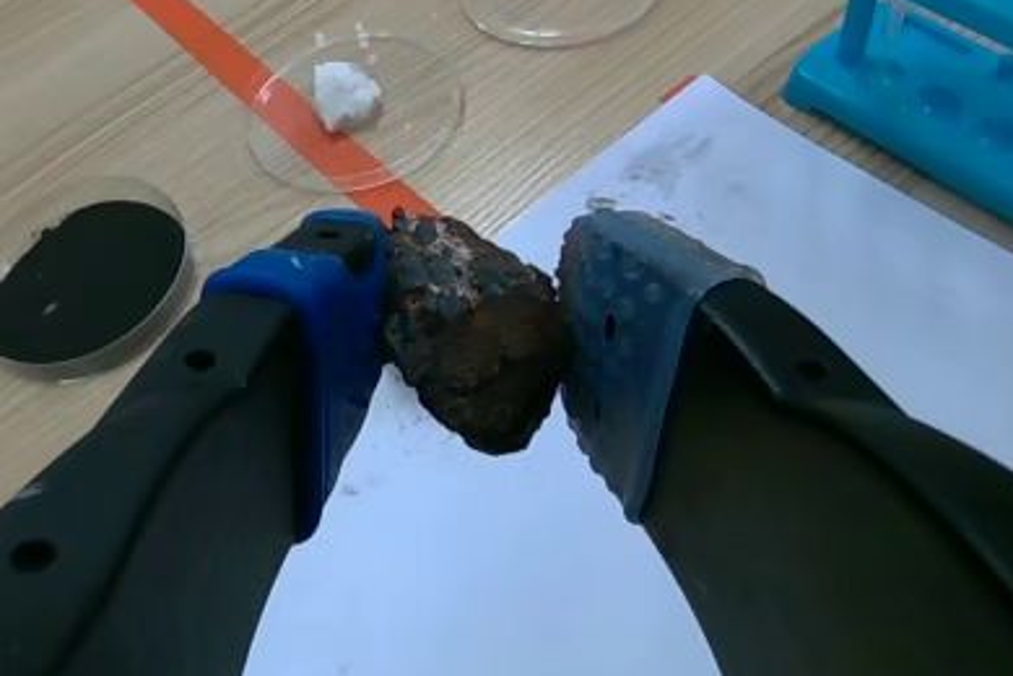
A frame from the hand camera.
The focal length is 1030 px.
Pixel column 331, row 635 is 0.0 cm above the table.
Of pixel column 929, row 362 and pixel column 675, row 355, pixel column 929, row 362 is lower.
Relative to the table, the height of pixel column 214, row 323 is 20.8 cm.
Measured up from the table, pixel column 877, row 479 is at 21.0 cm.
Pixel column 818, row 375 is 20.1 cm above the table.
